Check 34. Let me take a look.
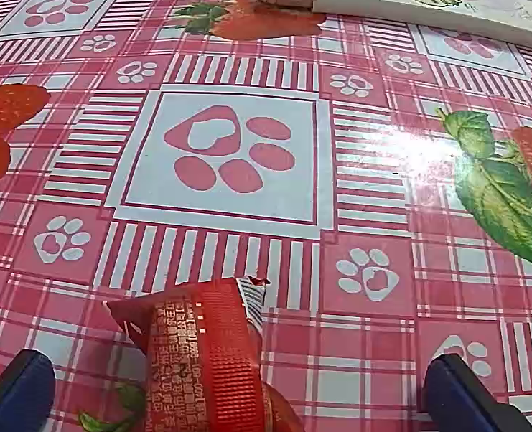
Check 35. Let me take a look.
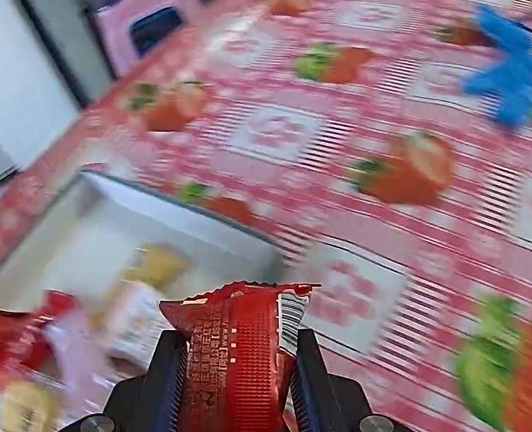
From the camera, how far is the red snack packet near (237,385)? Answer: Roughly 97 mm from the viewpoint.
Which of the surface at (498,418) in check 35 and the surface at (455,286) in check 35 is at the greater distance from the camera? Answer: The surface at (455,286) in check 35 is the more distant one.
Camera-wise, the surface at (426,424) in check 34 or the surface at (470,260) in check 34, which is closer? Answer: The surface at (426,424) in check 34, it seems.
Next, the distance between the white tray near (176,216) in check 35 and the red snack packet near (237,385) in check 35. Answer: 237 mm
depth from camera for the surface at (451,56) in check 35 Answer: 410 mm.
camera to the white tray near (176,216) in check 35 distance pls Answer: About 324 mm.
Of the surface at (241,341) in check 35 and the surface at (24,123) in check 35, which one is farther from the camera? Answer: The surface at (24,123) in check 35 is the farther one.
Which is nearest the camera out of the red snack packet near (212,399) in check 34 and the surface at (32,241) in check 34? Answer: Pretty sure it's the red snack packet near (212,399) in check 34.
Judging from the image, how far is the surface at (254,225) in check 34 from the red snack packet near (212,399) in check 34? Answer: The distance is about 67 mm.
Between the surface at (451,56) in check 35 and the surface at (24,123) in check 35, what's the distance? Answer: Just about 1176 mm.
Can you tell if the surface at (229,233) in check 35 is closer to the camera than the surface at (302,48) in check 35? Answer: Yep
